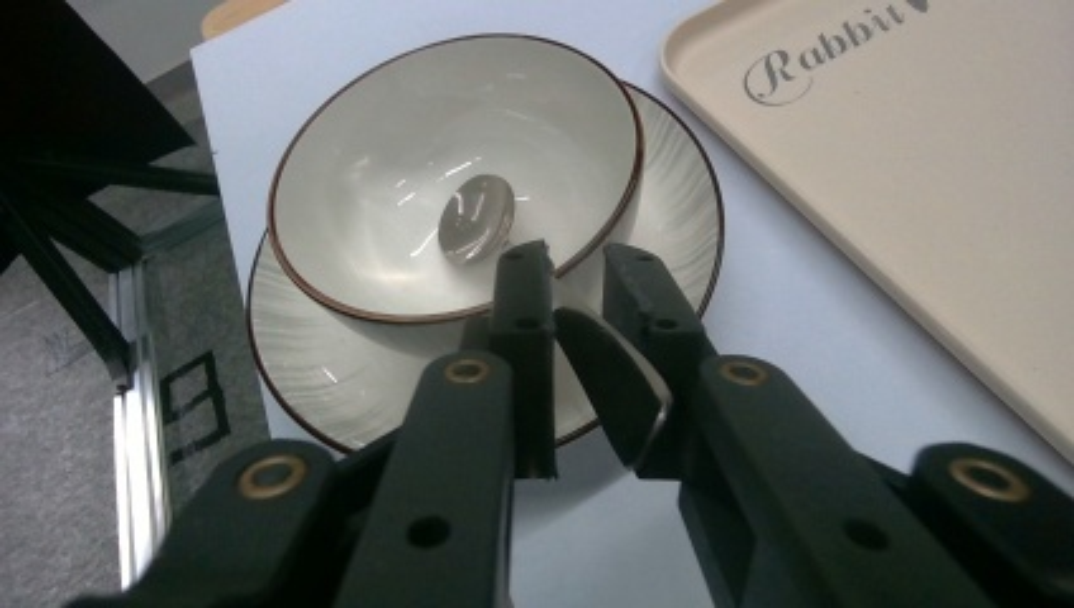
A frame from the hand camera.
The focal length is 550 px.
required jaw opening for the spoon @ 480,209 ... 2.7cm
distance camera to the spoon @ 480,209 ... 20.9cm
